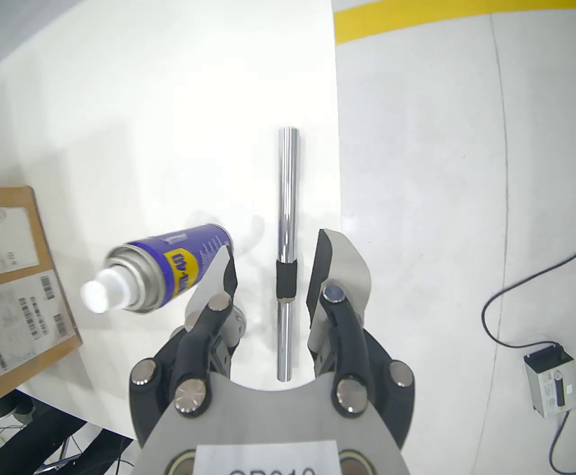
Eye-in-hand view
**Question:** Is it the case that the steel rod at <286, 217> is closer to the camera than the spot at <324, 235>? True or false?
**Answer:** False.

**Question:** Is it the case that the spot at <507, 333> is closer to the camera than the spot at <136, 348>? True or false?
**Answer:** False.

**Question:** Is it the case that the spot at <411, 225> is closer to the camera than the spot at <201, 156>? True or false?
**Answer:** False.

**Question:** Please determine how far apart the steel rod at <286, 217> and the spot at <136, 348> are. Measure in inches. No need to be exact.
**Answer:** ~10 inches.

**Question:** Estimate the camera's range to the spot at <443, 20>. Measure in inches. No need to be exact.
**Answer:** ~22 inches.

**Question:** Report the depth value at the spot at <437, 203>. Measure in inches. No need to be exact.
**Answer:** ~26 inches.

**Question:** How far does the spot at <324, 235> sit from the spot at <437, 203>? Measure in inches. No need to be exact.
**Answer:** ~28 inches.

